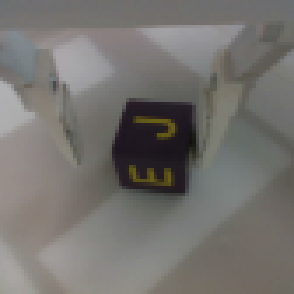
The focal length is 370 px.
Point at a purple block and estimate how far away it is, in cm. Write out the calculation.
Location: (152, 145)
Endpoints: (150, 186), (156, 103)
Span in pixels = √((156 − 150)² + (186 − 103)²) = 83 px
Actual span ≈ 4.4 cm
Distance from the camera = focal length × actual span ÷ span in pixels = 370 × 4.4 ÷ 83 = 19.6 cm
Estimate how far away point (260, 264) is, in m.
0.180
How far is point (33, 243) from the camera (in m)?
0.188
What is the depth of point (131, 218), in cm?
19.6
